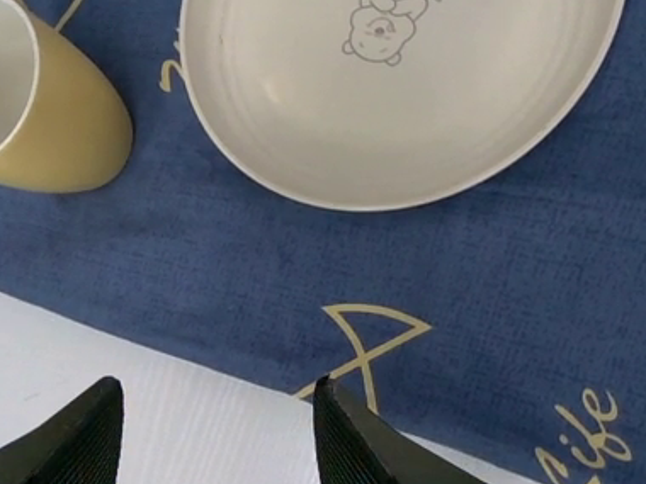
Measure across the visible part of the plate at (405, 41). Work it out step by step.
Real span ~ 19.0 cm
Edge pixels: (182, 54), (604, 54)
Apparent span = 604 - 182 = 422 px
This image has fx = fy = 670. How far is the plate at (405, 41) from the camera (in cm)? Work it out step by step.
Distance = focal length * real span / apparent span = 670 * 19.0 / 422 = 30.2 cm
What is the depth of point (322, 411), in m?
0.142
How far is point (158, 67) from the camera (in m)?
0.369
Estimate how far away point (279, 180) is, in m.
0.316
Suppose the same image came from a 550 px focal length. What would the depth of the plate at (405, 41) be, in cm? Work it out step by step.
Distance = focal length * real span / apparent span = 550 * 19.0 / 422 = 24.8 cm
